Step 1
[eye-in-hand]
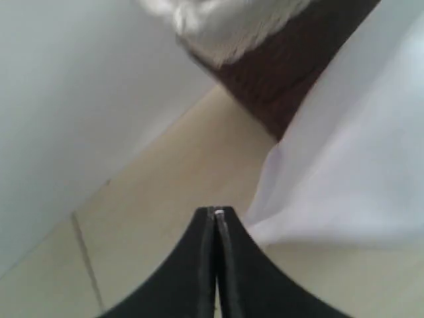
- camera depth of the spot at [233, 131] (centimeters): 65.4
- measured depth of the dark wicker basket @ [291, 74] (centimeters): 34.8
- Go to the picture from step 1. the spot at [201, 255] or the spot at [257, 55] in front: spot at [201, 255]
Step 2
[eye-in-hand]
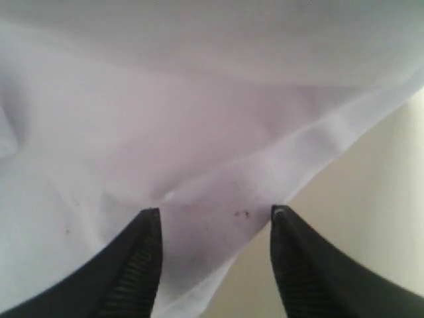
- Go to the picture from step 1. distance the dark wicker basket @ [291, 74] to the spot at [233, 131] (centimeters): 31.2
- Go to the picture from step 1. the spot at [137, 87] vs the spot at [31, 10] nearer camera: spot at [31, 10]
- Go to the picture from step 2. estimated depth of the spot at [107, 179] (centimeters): 15.0
